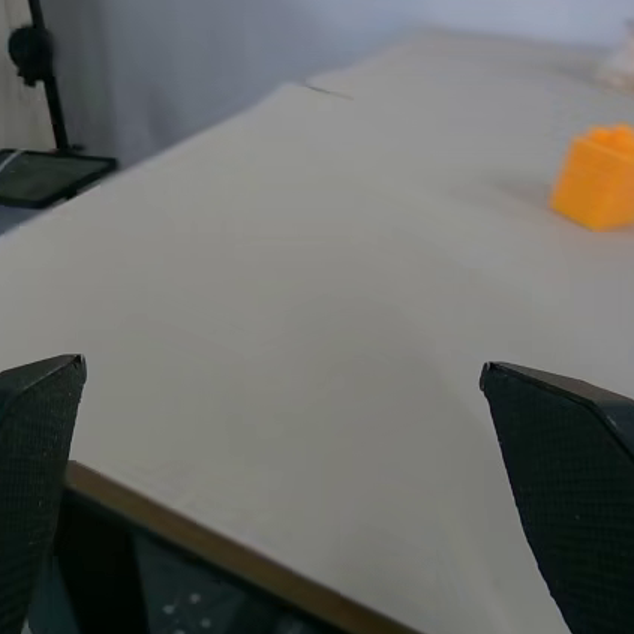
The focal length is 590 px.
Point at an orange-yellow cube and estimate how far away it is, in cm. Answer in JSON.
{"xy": [610, 176], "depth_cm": 30.6}
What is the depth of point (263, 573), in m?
0.172
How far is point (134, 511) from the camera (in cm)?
19.3
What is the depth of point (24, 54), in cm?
84.0
